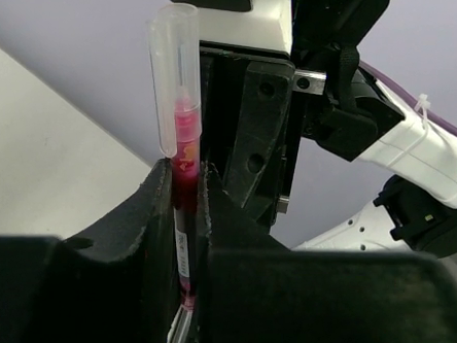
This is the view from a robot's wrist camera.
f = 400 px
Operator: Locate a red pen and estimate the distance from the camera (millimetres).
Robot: (185, 166), 131 millimeters
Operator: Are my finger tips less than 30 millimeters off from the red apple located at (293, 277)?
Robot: not found
